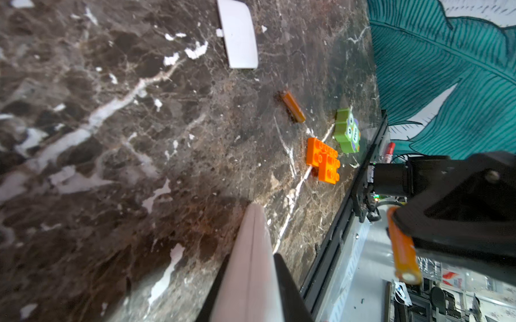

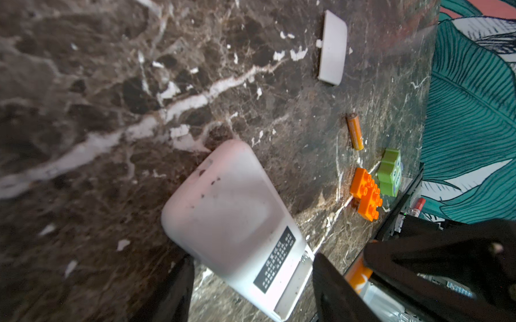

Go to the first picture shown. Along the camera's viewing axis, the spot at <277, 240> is 20cm out.
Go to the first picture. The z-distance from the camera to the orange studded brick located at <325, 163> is 24cm.
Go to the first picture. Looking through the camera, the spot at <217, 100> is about 14cm away.
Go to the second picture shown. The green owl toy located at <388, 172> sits 29cm from the camera.
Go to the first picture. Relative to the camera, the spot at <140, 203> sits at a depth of 10cm.
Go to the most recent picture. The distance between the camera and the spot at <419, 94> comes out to 43cm.
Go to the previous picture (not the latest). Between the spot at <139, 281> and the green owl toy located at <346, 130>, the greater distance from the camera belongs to the green owl toy located at <346, 130>.
